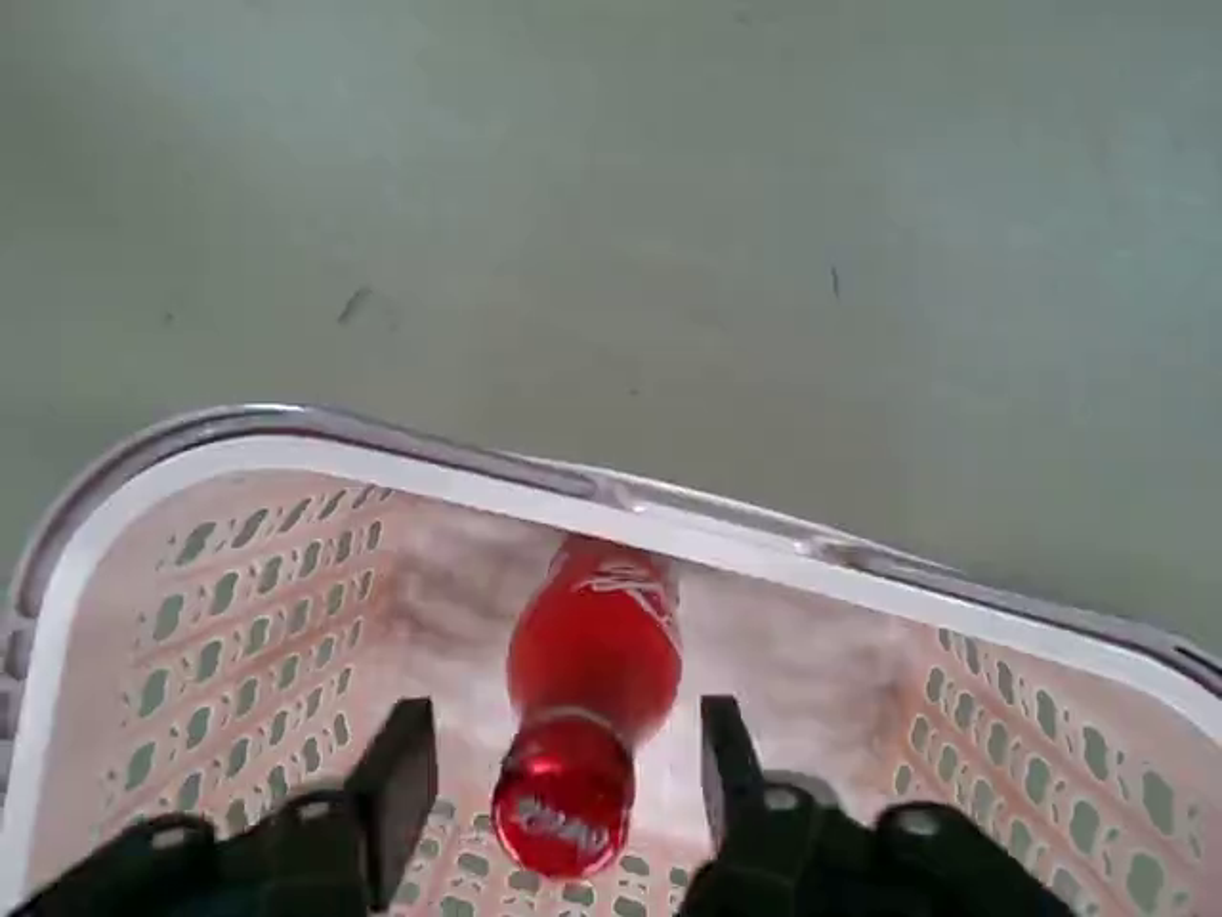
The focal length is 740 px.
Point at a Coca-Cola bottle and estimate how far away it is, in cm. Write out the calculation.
Position in the image: (583, 688)
Edges: (509, 685), (652, 733)
Apparent size = sqrt((652 - 509)**2 + (733 - 685)**2) = 151 px
Physical size ~ 3.9 cm
Depth = focal length * physical size / apparent size = 740 * 3.9 / 151 = 19.1 cm
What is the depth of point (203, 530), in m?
0.19
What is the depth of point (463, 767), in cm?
34.8
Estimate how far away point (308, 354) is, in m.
0.33
